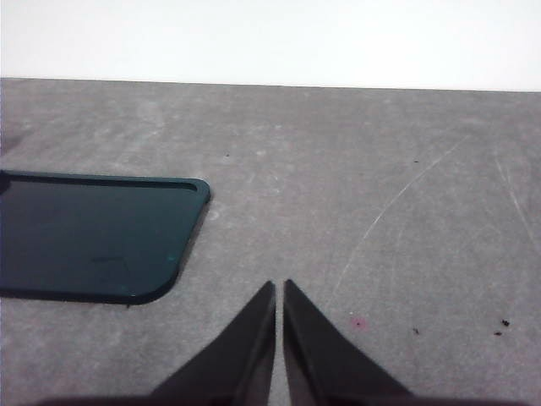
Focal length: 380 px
### Find the distance between the dark tray at (85,240) and the surface at (25,287). Measure in inches.
2.3

### Find the distance between the surface at (366,265) and the surface at (291,95). Measure in inches.
16.7

### Find the distance between the surface at (510,156) and the surface at (299,370). Measure in inches.
18.8

